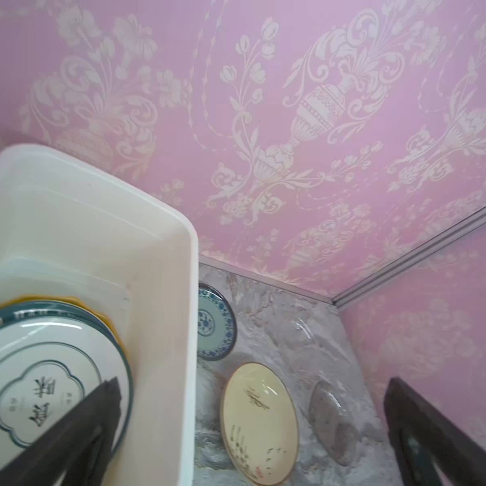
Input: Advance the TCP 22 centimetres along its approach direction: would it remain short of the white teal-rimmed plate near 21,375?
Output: No.
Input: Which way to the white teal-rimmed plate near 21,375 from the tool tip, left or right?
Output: Left.
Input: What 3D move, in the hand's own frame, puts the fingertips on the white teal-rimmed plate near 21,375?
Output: 24.1 centimetres to the left, 16.0 centimetres down and 13.2 centimetres forward.
